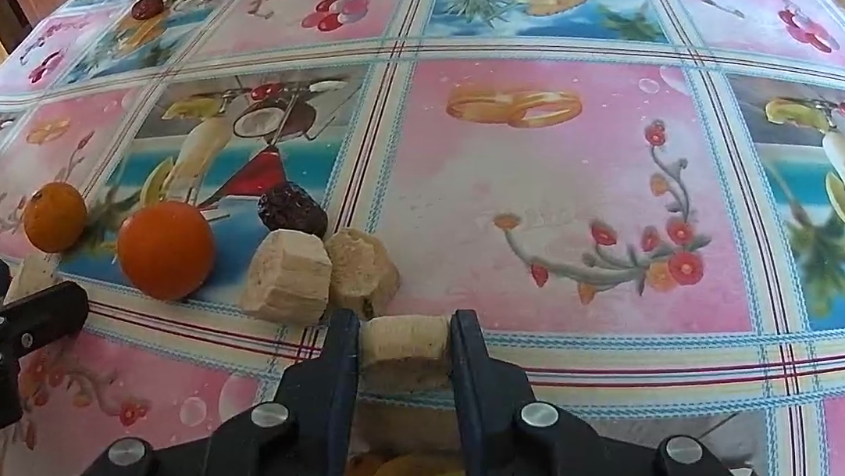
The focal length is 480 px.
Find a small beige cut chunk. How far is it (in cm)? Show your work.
Pixel: (290, 268)
Edge pixels: (279, 321), (299, 231)
Apparent size = √((299 − 279)² + (321 − 231)²) = 92 px
Actual size ≈ 2.5 cm
Depth = focal length × actual size / apparent size = 480 × 2.5 / 92 = 13.0 cm
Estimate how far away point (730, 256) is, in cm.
12.6
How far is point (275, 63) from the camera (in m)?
0.24
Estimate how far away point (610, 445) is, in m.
0.07
